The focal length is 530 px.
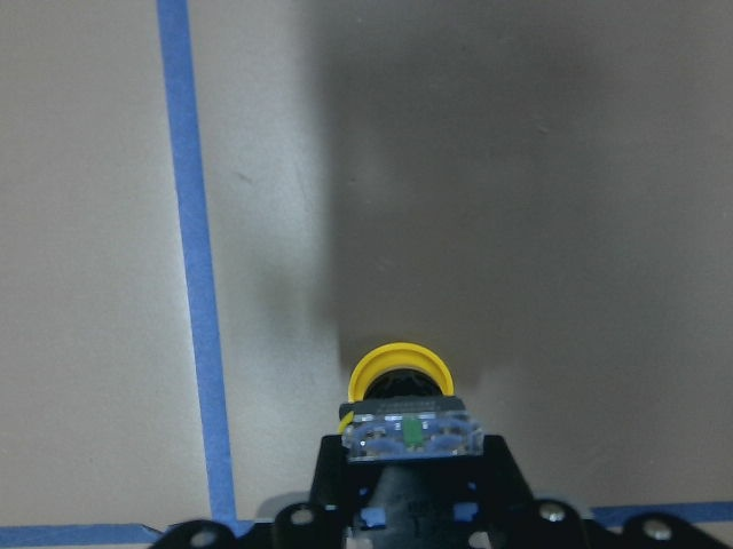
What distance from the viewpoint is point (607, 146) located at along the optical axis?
192mm

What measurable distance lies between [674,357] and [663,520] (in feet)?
0.414

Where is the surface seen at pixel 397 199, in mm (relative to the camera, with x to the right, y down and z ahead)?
(10, -28, 194)

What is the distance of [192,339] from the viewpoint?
20.4 cm

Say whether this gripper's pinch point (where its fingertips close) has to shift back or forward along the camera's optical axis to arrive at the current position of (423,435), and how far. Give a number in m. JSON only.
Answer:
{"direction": "back", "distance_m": 0.020}

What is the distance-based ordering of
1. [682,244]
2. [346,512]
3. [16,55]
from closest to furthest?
[346,512] → [16,55] → [682,244]

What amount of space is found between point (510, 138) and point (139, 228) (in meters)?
0.138

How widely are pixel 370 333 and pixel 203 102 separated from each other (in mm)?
103

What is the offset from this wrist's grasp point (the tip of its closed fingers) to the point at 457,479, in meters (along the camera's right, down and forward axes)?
(0.009, -0.007, -0.028)

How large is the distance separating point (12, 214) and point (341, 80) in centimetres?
12.8

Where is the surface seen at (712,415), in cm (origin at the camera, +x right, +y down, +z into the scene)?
(14.1, 5.7, 21.8)

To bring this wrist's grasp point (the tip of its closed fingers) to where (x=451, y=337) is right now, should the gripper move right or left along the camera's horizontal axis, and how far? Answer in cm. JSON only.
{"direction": "right", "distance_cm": 2.0}

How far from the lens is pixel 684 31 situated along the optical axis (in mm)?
183

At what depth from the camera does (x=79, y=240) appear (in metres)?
0.195

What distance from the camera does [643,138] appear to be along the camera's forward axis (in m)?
0.191

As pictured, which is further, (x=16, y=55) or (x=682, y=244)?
(x=682, y=244)

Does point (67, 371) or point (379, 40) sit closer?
point (379, 40)

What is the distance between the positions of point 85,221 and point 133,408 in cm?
7.5

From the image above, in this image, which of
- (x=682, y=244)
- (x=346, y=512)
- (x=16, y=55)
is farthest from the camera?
(x=682, y=244)

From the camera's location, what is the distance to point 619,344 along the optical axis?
8.25 inches

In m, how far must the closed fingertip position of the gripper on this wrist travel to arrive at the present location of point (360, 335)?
0.059

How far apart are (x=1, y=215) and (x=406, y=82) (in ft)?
0.502

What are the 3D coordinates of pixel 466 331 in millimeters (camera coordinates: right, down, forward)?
(38, 21, 207)

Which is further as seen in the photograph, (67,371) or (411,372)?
(67,371)

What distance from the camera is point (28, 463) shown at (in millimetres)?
215

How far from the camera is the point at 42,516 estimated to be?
0.220 metres

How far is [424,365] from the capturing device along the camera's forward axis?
0.639 feet
